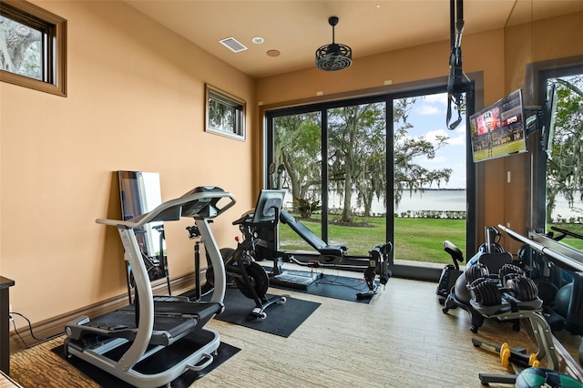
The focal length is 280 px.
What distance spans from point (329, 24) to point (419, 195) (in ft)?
9.66

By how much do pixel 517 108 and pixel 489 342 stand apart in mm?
2296

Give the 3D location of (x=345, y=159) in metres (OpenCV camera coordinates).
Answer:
(0.99, -0.63, 5.08)

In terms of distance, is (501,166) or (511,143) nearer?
(511,143)

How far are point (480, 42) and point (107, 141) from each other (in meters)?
5.18

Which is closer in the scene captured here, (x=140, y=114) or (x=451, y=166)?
(x=140, y=114)

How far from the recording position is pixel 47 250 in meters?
2.65

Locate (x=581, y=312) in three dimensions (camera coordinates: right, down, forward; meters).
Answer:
(2.23, 0.91, 2.12)

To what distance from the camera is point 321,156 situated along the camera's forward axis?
17.2 ft

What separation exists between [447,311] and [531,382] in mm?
1707

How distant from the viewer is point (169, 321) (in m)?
2.20

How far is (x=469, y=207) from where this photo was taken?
13.7 feet

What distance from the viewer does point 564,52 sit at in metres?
2.58

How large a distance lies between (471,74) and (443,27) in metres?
0.80

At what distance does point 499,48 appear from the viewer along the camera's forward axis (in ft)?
12.9

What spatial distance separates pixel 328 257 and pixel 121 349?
259cm

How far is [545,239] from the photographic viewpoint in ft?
8.36

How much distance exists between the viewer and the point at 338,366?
2.20m

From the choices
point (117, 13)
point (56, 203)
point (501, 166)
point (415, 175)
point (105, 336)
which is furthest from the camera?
point (415, 175)

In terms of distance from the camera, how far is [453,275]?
357 centimetres

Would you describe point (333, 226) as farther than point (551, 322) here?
Yes

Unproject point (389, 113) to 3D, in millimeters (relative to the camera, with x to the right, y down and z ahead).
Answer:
(1662, -1369, 4703)

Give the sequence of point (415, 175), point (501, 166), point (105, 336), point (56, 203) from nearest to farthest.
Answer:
point (105, 336), point (56, 203), point (501, 166), point (415, 175)
